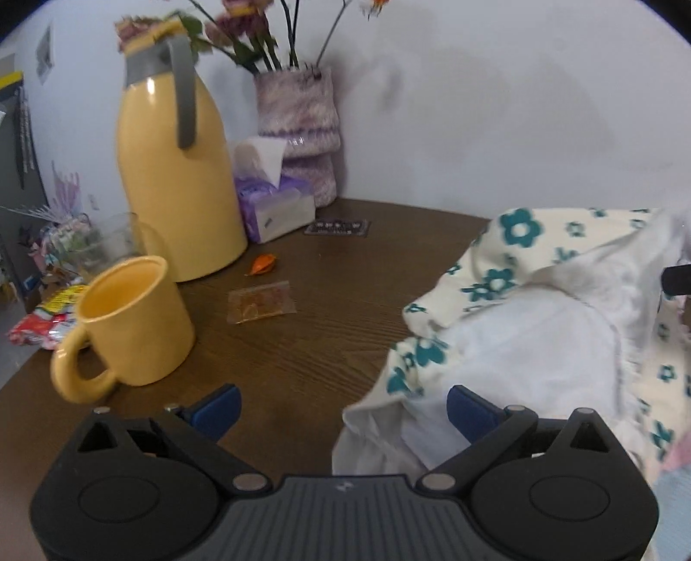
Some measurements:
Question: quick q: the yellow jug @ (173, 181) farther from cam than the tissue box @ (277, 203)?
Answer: no

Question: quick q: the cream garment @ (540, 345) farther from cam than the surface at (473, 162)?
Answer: no

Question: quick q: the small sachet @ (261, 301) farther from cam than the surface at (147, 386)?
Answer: yes

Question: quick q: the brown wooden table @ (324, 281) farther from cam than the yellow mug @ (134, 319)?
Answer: yes

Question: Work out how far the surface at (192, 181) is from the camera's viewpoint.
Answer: 29.8 centimeters

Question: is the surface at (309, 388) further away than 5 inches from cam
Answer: yes

